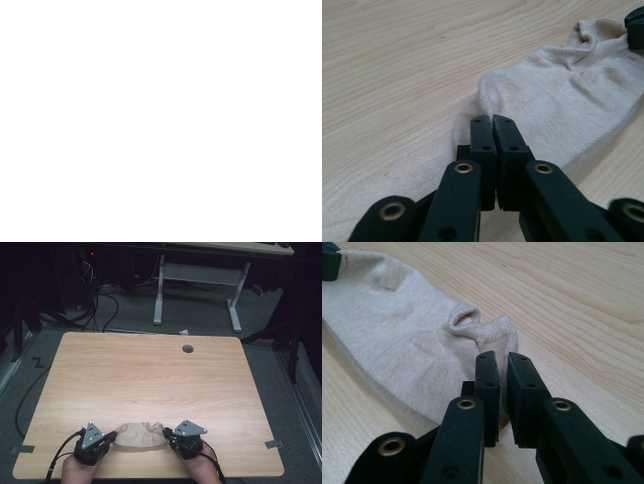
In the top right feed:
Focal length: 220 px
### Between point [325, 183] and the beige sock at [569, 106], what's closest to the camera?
It's point [325, 183].

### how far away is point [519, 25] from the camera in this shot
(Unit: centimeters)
24.2 centimeters or so.

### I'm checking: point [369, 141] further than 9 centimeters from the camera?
Yes.

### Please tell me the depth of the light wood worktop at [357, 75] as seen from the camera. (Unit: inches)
Roughly 6.8 inches from the viewpoint.

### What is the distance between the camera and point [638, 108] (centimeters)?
Looks like 18.3 centimeters.

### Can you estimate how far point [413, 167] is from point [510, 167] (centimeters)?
It comes to 7.6 centimeters.

